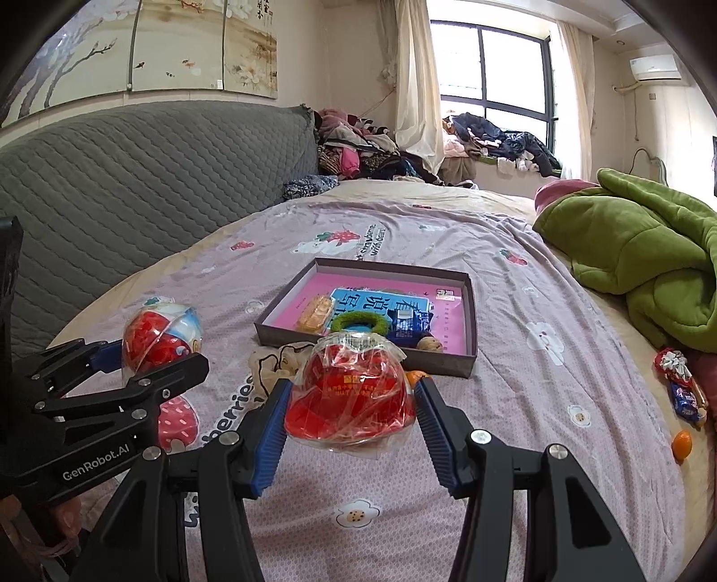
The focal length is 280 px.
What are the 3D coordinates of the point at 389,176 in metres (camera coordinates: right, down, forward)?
(0.240, -0.990, 1.813)

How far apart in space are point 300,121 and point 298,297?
62.91 inches

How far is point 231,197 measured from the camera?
3.228 ft

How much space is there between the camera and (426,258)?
1.912 ft

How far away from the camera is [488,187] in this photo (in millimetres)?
2344

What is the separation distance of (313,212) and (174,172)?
1.734 ft

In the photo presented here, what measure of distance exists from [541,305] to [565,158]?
2.948 meters

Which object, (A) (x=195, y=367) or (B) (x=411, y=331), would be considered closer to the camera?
(A) (x=195, y=367)

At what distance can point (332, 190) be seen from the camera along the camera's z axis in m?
1.421

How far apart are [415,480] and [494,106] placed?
12.117 feet

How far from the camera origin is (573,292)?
412mm

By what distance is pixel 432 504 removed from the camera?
7.09 inches

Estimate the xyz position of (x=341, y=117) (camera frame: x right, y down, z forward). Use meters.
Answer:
(-0.115, -1.523, 1.747)

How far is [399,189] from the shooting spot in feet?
4.436

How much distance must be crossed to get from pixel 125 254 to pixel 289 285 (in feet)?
1.878

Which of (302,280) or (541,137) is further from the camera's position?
(541,137)

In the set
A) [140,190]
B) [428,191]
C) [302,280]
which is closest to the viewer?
[302,280]

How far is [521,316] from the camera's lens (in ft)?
1.303

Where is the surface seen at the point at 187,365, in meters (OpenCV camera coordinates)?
(-0.091, 0.029, 0.128)

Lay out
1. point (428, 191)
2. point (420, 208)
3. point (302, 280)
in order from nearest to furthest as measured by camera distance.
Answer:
1. point (302, 280)
2. point (420, 208)
3. point (428, 191)

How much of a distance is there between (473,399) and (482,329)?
0.455ft

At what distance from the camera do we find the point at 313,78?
5.846ft

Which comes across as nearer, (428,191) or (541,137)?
(428,191)
